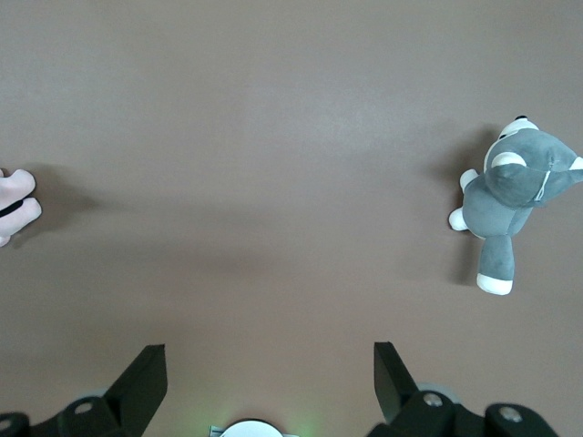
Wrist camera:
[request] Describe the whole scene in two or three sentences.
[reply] A plain, brownish-grey surface fills most of the view, with a grey and white plush animal on the right and part of a pale pink object at the left edge. Two black gripper fingers reach in from the bottom, with part of a white rounded object between them.
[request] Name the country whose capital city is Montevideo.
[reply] Uruguay
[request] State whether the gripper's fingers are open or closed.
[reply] Open
[request] Report the depth value at the husky near column 511, row 196. Measure in cm.
[reply] Roughly 51.6 centimeters.
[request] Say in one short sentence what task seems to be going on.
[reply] A robot gripper seems to be getting ready to pick up a soft toy.
